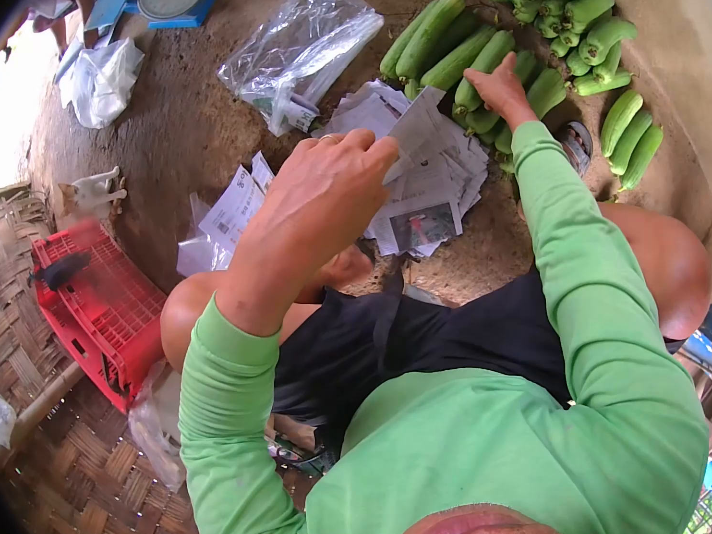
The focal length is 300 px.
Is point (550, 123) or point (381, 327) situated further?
point (550, 123)

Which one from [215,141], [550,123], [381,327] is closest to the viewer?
[381,327]

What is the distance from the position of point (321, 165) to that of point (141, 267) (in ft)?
3.452

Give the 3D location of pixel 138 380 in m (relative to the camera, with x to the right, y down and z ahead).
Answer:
(-0.702, 0.344, 0.691)

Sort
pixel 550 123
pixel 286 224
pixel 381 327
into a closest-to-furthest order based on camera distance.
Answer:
1. pixel 286 224
2. pixel 381 327
3. pixel 550 123

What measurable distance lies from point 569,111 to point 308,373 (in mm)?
744

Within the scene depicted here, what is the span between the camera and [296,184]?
0.663ft

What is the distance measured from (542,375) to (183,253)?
902 mm

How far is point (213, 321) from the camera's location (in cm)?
20.8

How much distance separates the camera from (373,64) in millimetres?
539

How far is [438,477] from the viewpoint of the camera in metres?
0.176

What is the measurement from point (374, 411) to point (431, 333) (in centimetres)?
14.6

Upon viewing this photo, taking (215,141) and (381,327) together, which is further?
(215,141)

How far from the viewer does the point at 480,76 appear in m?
0.384

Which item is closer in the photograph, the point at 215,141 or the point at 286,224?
the point at 286,224

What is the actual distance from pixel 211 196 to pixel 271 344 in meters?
0.634

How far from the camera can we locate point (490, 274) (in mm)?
683

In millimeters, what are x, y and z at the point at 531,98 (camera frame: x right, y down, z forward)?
(336, -343, 441)

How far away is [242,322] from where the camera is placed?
0.203 metres

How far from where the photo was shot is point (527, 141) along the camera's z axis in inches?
12.53

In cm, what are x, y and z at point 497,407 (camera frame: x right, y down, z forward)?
(13.2, 13.7, 23.8)

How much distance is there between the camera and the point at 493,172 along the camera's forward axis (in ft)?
1.929

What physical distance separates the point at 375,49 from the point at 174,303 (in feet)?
2.004
